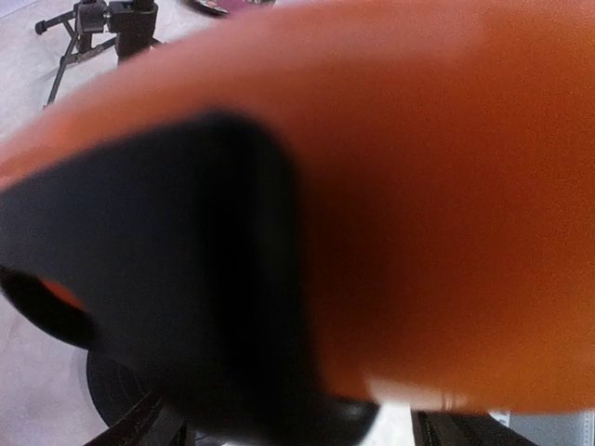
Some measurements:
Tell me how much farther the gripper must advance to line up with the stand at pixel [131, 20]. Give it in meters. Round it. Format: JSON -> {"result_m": 0.11}
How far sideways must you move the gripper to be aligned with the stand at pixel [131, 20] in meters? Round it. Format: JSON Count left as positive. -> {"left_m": 0.09}
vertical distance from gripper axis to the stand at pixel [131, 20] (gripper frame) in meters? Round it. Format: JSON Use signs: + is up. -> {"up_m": 0.12}
